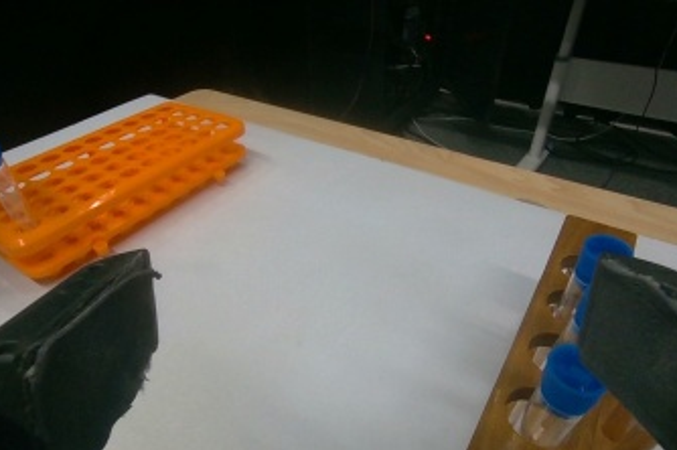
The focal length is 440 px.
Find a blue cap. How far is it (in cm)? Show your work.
Position in the image: (570, 388)
Edge pixels: (549, 357), (585, 411)
Span in the image = √((585 - 549)² + (411 - 357)²) = 65 px
Real span ≈ 1.8 cm
Distance from the camera = focal length × real span / span in the image = 440 × 1.8 / 65 = 12.2 cm
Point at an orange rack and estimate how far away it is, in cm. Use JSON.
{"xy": [114, 177], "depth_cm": 37.3}
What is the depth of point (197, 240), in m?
0.379
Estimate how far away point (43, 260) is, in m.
0.329
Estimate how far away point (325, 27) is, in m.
1.481
